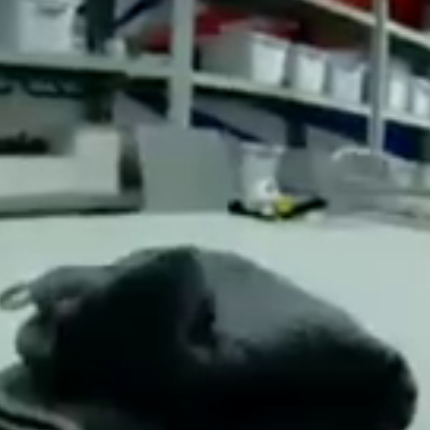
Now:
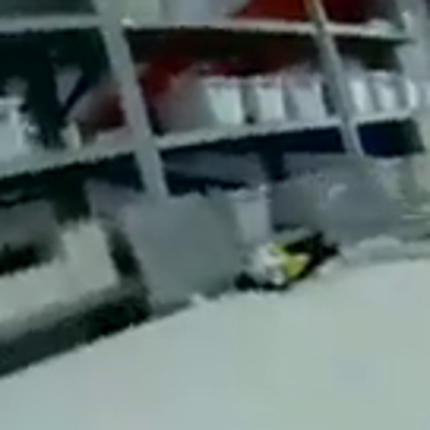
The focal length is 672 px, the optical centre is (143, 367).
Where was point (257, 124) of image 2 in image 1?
[291, 89]
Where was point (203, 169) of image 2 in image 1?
[228, 115]
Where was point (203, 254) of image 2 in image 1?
[204, 182]
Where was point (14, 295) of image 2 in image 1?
[17, 175]
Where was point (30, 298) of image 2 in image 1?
[31, 182]
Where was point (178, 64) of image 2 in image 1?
[236, 14]
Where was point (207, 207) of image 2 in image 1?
[221, 146]
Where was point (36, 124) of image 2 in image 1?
[86, 28]
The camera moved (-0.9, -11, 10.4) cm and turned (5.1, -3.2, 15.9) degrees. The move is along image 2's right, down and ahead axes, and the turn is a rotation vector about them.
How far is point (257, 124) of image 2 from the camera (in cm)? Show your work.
Match in image 1: (291, 89)
Lens distortion: too large to triangulate
Depth ≈ 321.9 cm
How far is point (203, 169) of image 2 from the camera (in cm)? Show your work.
Match in image 1: (228, 115)
Lens distortion: too large to triangulate
Depth ≈ 382.7 cm
